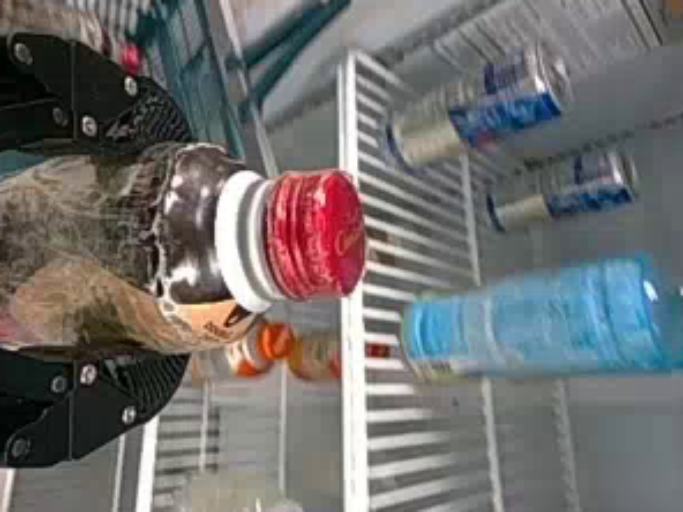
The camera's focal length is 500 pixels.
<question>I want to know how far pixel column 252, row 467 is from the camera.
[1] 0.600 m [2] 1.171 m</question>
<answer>1</answer>
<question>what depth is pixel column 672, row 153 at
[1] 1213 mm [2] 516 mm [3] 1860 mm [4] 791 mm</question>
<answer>2</answer>
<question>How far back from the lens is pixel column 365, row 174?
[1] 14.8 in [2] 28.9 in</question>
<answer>1</answer>
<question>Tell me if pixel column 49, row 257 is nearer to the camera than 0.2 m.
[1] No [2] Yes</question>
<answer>2</answer>
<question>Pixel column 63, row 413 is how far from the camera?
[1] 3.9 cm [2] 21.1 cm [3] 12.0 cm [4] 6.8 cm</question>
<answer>3</answer>
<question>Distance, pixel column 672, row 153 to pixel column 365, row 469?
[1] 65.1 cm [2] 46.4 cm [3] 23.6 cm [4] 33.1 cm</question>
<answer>2</answer>
